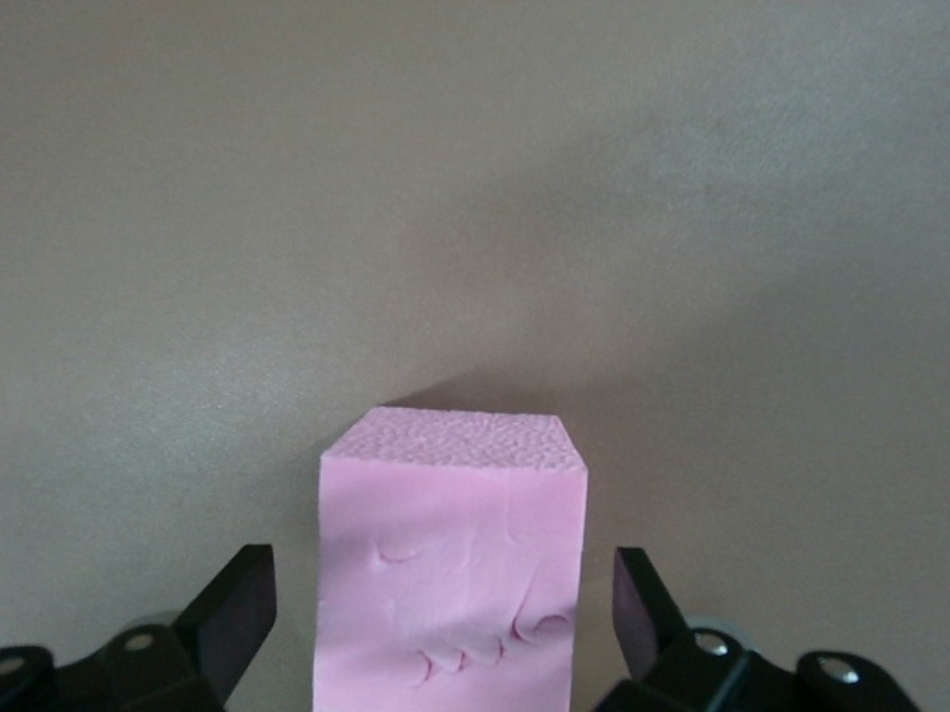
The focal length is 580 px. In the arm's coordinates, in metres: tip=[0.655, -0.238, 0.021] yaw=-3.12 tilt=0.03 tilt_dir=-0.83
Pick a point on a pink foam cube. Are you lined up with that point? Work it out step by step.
Pink foam cube: pixel (450, 571)
Spot straight below the gripper: (443, 579)
Gap right in the image ≈ 0.005 m
Gap up in the image ≈ 0.017 m
Image right, in the arm's axes = (cos(yaw), sin(yaw)) = (cos(-3.12), sin(-3.12)) = (-1.000, -0.022)
Image up, in the arm's axes = (-sin(yaw), cos(yaw)) = (0.022, -1.000)
Move = gap right × image right + gap up × image up = 0.005 × (-1.000, -0.022) + 0.017 × (0.022, -1.000) = (-0.005, -0.017) m
Goal = tip + move = (0.655, -0.238) + (-0.005, -0.017) = (0.650, -0.255) m
Length of the move = √((-0.005)² + (-0.017)²) = 0.018 m
Lined up (within 0.02 m)? 0.018 < 0.02, so yes
